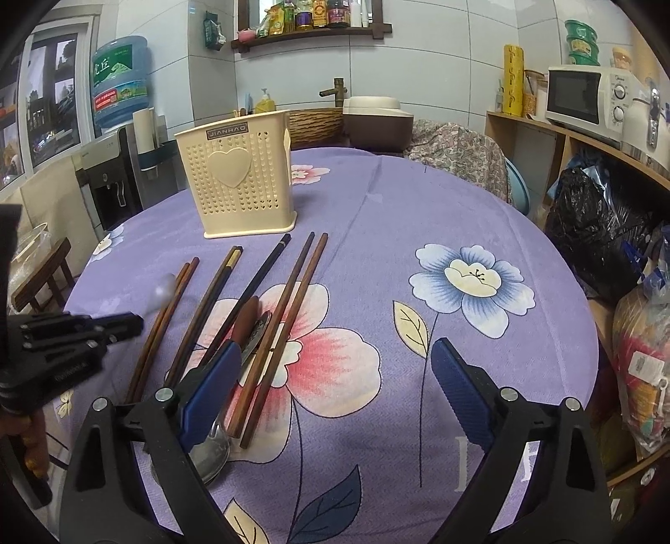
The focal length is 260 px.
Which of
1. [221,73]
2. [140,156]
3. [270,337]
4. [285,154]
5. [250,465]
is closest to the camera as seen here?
[250,465]

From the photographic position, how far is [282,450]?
123 mm

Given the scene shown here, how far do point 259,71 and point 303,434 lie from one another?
1.422m

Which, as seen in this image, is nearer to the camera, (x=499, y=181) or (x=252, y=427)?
(x=252, y=427)

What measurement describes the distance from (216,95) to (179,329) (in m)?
1.162

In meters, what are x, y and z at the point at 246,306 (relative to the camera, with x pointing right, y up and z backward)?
(-0.076, -0.031, -0.209)

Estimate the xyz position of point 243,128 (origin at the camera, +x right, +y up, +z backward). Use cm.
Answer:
(-10.2, 15.7, -24.3)

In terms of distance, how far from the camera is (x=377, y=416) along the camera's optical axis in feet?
0.460

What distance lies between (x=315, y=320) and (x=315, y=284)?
0.045 m

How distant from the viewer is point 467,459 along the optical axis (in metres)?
0.108

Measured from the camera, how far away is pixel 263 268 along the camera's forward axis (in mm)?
263

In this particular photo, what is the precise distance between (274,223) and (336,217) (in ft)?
0.283

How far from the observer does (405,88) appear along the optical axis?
96.7cm

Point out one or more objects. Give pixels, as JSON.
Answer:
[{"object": "white microwave", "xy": [586, 98]}, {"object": "dark-framed window", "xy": [45, 92]}, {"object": "dark wooden shelf", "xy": [312, 33]}, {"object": "grey dispenser", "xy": [106, 179]}, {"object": "black plastic bag", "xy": [594, 209]}, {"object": "blue water bottle", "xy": [122, 92]}]

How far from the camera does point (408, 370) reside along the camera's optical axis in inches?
6.55

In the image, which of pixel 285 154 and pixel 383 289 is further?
pixel 285 154

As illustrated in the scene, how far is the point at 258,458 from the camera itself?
118 millimetres

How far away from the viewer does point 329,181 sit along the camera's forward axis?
1.586 feet
